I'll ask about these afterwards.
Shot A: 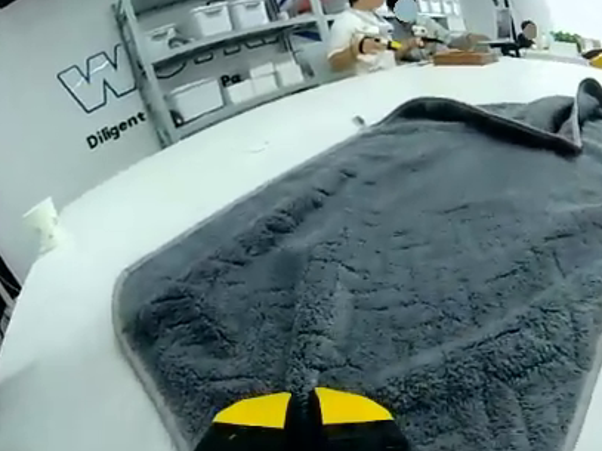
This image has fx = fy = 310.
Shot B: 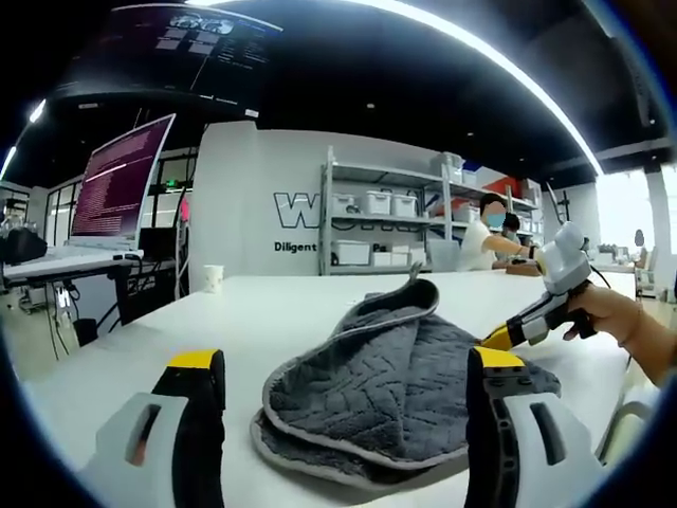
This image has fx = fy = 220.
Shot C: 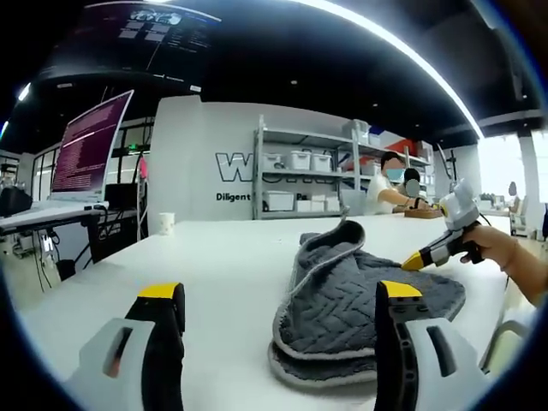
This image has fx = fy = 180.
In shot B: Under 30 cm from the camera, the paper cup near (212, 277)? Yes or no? no
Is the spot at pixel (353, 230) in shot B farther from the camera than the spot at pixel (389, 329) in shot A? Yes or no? yes
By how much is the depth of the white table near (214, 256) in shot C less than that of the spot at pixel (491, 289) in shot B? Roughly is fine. 28 cm
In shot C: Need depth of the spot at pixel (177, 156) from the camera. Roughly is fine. 237 cm
